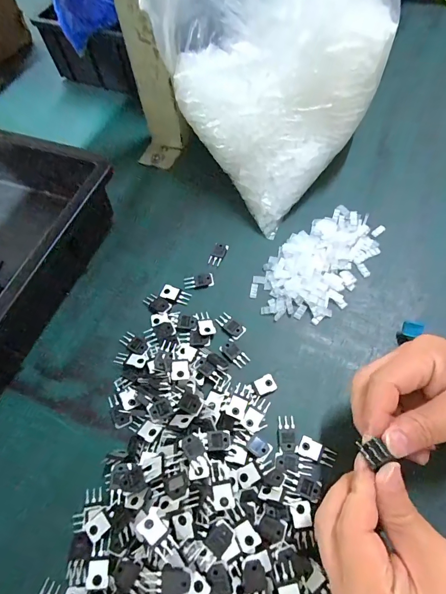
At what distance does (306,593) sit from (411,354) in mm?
187

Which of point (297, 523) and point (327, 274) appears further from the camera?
point (327, 274)

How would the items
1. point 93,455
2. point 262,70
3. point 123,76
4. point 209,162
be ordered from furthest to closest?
point 123,76
point 209,162
point 262,70
point 93,455

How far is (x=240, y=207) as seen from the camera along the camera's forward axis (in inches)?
17.11

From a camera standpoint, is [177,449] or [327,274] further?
[327,274]

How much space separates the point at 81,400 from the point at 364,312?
28.8cm

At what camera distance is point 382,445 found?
0.218 meters

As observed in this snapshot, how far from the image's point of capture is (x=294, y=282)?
369 mm

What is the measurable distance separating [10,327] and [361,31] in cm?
44.7

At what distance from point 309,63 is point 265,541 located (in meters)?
0.413

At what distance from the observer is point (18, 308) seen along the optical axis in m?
0.378

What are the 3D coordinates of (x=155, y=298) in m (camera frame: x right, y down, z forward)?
(-0.071, 0.002, 0.382)

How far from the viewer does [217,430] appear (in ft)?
0.962

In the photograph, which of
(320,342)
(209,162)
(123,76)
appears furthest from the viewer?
(123,76)

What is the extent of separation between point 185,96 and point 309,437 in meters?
0.377

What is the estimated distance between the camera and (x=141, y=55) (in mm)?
418

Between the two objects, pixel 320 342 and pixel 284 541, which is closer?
pixel 284 541

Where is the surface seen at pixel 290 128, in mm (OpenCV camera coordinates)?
(71, -174, 382)

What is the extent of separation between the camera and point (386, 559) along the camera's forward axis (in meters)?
0.188

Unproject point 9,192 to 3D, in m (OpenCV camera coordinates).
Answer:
(-0.268, -0.130, 0.465)

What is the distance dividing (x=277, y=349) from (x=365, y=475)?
0.148 m

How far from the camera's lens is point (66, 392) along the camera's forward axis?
1.111 feet

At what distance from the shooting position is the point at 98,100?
0.595 meters
